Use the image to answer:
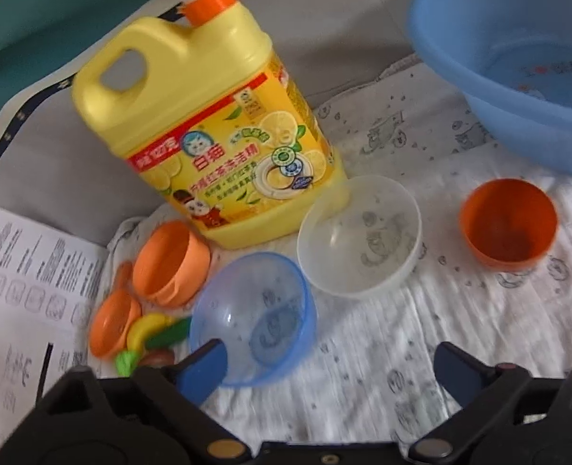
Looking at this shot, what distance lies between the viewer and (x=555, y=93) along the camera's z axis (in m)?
0.24

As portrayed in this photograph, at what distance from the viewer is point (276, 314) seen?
284mm

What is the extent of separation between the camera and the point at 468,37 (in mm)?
277

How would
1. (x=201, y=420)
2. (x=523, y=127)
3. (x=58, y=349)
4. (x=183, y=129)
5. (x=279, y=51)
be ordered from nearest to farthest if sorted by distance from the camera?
(x=201, y=420) < (x=523, y=127) < (x=183, y=129) < (x=279, y=51) < (x=58, y=349)

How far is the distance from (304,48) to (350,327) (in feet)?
0.93

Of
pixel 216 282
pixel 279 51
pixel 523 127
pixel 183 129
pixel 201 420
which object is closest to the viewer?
pixel 201 420

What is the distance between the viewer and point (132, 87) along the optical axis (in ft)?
0.76

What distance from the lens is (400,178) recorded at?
28.8 cm

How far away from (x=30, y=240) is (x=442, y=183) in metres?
0.66

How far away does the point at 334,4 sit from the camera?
31.2 cm

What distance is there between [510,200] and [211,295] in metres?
0.23

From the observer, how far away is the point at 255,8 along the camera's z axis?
327mm

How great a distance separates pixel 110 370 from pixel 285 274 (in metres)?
0.26

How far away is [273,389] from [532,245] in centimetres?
21.4

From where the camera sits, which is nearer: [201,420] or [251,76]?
[201,420]

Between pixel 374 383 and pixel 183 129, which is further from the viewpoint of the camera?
pixel 183 129

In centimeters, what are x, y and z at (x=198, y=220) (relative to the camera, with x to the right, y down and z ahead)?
(-8.0, -1.2, 31.8)

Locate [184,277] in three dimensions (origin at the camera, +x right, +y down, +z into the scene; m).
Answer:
(-0.099, 0.042, 0.332)

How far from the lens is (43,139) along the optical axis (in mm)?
428

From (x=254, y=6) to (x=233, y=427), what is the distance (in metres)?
0.40

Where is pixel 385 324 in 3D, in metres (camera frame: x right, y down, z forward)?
(0.068, 0.063, 0.229)

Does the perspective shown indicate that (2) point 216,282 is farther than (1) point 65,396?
Yes

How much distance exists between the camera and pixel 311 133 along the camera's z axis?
10.17 inches
